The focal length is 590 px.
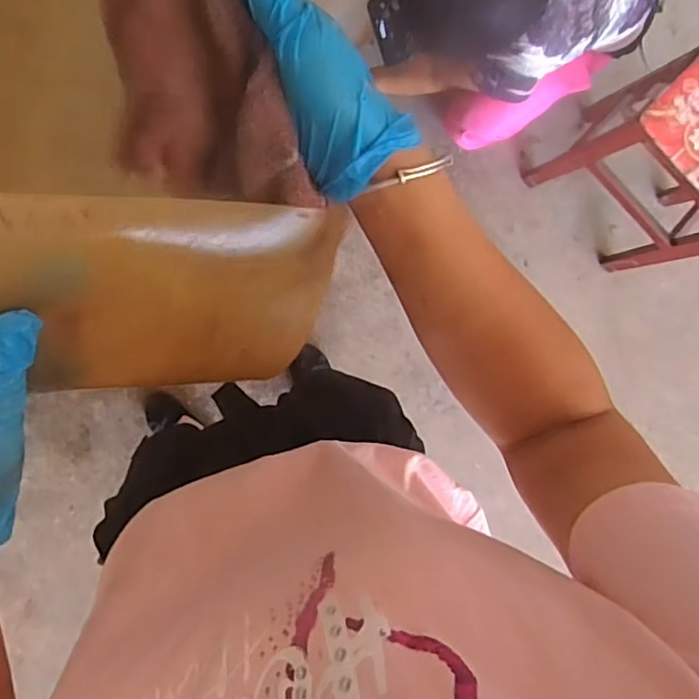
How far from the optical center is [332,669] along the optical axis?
23.6 centimetres

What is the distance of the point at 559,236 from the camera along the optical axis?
5.042 feet

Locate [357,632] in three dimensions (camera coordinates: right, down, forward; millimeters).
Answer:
(2, 114, 246)

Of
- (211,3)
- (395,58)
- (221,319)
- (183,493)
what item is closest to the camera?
(211,3)

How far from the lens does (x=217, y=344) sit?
0.34 metres

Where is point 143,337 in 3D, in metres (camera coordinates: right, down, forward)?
(-0.109, -0.008, 0.302)

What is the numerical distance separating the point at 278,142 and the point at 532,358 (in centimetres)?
18.1

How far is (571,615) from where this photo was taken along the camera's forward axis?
250mm

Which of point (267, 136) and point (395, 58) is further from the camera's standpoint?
point (395, 58)

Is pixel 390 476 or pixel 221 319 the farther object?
pixel 390 476

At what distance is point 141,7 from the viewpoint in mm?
263

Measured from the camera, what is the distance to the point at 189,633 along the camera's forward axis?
0.906 ft

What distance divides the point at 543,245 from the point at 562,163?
0.22m

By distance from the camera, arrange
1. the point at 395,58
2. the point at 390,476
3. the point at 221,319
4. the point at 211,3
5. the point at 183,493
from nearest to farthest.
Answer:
the point at 211,3 < the point at 221,319 < the point at 183,493 < the point at 390,476 < the point at 395,58

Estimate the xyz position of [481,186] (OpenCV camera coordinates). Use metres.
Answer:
(0.345, -0.438, 1.549)

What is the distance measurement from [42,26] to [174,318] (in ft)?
1.35

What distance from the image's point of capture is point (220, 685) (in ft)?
0.81

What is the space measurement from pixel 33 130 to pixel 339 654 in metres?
0.47

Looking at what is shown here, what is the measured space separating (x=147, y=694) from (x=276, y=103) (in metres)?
0.28

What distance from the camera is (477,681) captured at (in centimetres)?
22.6

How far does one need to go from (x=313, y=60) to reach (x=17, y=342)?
18.5cm

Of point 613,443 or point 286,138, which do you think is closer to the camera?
point 286,138

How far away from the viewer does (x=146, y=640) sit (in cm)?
28.0
